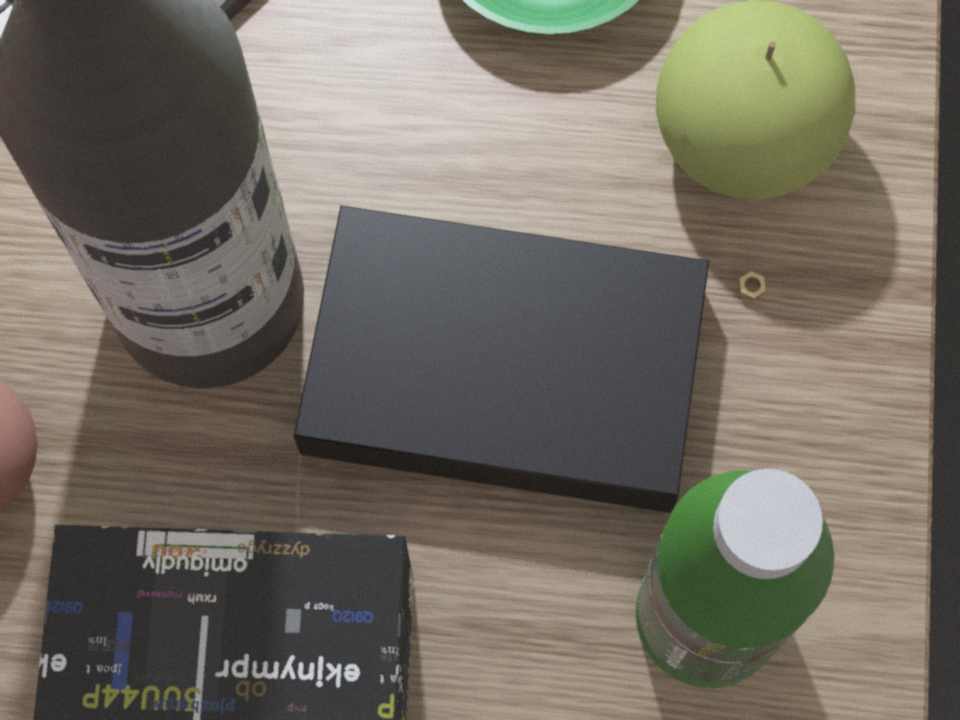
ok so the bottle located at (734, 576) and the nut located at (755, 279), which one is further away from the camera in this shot nut
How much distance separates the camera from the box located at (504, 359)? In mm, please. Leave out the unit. 676
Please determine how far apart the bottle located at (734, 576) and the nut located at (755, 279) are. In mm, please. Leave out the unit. 197
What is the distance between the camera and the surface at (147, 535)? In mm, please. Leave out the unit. 608
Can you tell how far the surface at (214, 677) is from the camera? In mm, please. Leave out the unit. 593
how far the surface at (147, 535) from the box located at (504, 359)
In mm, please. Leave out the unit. 151
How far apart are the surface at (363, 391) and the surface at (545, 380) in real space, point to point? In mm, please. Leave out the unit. 68
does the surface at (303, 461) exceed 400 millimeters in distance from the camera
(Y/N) Y.
